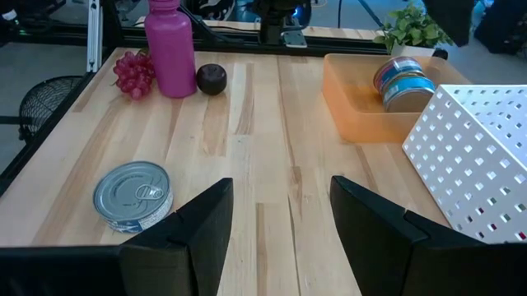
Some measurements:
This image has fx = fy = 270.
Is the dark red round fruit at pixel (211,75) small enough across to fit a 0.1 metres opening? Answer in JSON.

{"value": true}

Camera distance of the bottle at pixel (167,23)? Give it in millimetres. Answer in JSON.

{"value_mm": 407}

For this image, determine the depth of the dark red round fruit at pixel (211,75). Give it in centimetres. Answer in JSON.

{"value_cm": 48.0}

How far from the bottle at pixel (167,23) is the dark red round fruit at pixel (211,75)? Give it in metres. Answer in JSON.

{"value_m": 0.109}

